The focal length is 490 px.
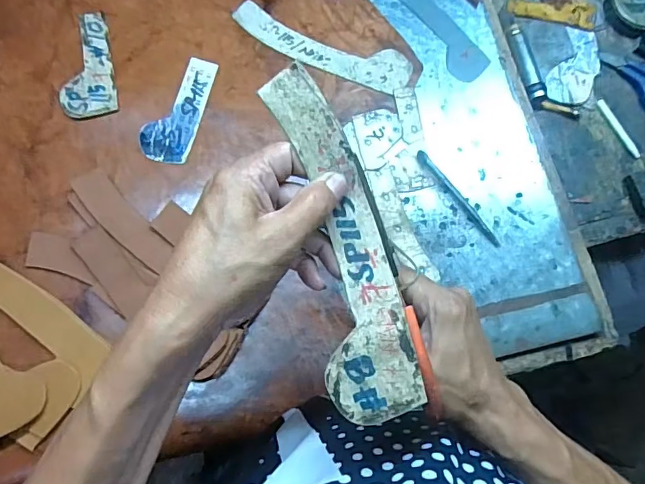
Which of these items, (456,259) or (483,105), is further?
(483,105)

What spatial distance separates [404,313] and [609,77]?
0.524 meters

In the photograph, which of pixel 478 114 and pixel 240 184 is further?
pixel 478 114

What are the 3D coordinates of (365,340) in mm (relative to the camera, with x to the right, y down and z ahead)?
(25, 58, 288)

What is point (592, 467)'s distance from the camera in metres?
0.323

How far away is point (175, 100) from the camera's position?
0.530 meters

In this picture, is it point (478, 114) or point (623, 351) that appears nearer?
point (478, 114)

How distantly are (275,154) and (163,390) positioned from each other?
14.0 centimetres

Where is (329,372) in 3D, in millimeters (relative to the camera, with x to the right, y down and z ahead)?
(4, 76, 286)

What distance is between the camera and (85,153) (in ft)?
1.678

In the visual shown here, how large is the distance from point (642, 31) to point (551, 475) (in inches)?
23.75

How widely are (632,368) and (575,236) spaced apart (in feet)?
3.672

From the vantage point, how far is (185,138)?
20.60 inches

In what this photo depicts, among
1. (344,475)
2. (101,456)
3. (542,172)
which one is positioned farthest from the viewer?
(542,172)

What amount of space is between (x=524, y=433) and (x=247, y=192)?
23.7 centimetres

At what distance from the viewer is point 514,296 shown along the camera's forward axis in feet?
1.650

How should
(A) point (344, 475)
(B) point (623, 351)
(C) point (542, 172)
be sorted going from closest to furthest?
(A) point (344, 475) < (C) point (542, 172) < (B) point (623, 351)

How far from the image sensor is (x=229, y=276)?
0.814 feet

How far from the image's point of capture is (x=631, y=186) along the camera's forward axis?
1.881 ft

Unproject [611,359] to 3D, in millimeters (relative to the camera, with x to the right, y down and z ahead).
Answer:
(851, 346, 1403)

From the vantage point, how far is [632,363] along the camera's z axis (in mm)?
1380

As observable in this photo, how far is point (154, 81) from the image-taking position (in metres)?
0.534

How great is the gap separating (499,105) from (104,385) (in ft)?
1.657
